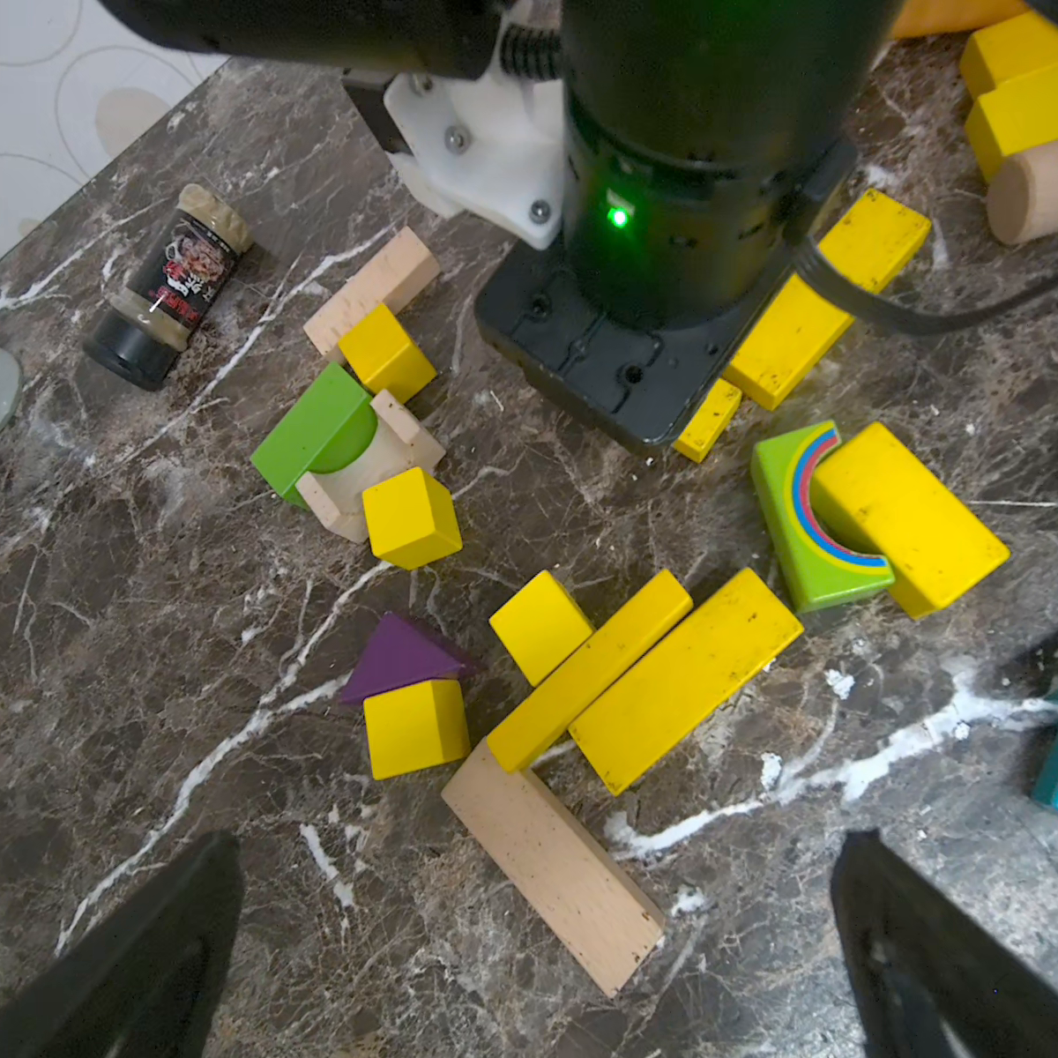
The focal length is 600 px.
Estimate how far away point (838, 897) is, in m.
0.10
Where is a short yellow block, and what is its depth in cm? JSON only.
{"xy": [888, 509], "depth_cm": 20.1}
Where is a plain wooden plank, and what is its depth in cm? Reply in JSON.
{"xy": [593, 905], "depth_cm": 21.0}
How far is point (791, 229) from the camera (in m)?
0.12
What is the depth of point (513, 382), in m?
0.29
